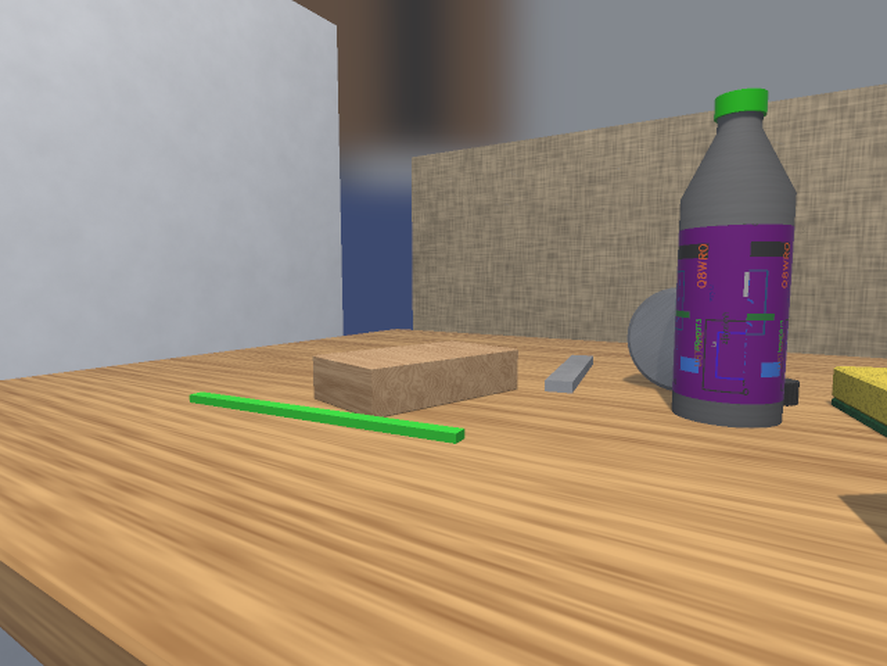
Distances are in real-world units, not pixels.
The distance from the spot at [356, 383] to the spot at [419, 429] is 7.2 cm.
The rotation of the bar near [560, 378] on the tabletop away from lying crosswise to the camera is 68 degrees.
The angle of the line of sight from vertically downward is 84 degrees.
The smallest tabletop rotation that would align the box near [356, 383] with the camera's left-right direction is 41 degrees.
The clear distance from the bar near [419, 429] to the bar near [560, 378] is 14.8 cm.
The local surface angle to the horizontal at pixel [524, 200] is 90 degrees.
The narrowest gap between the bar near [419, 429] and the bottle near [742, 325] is 15.3 cm.
